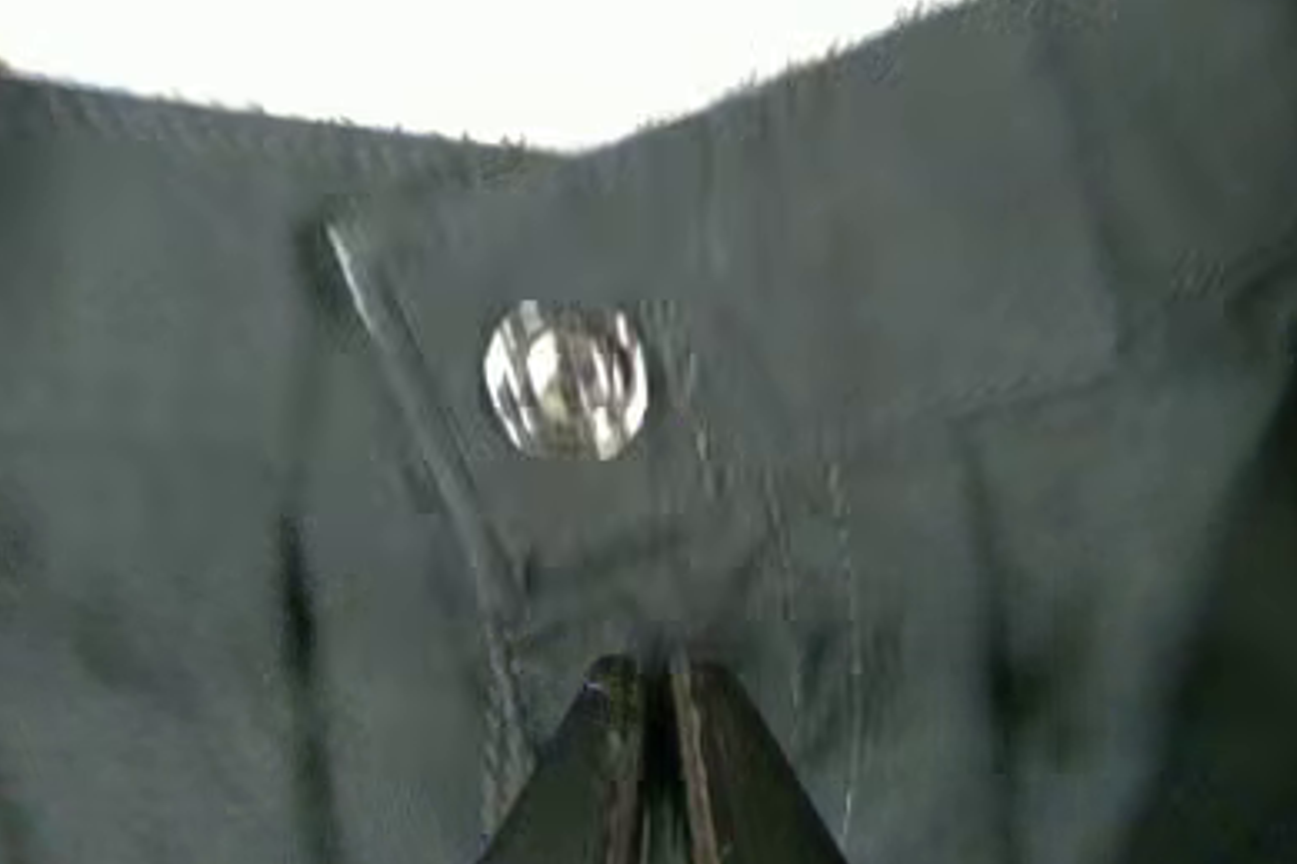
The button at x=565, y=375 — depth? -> Estimated at 11.6 centimeters.
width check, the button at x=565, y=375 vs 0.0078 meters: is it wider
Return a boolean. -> True
